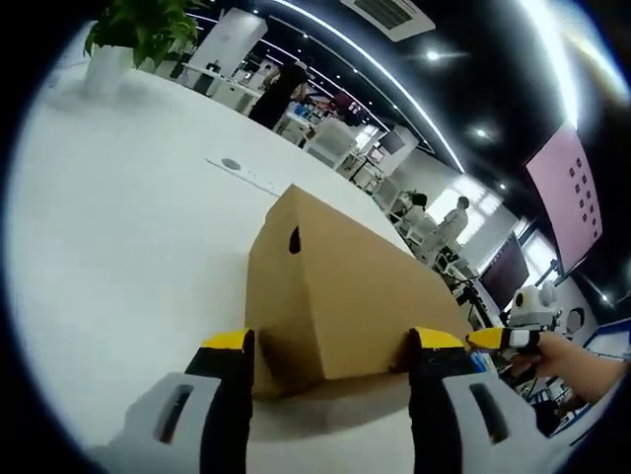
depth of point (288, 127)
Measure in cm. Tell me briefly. The estimated depth of point (288, 127) from the camera is 263cm.
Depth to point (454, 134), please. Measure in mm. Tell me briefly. The camera sees point (454, 134) at a depth of 3542mm.
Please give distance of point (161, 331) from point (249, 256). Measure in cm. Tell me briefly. The straight-line distance between point (161, 331) and point (249, 256) is 12cm.
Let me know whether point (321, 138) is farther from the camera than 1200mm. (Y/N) Y
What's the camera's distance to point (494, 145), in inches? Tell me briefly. Point (494, 145) lies at roughly 103in from the camera.
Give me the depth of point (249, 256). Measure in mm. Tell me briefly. Measured from the camera, point (249, 256) is 201mm away.
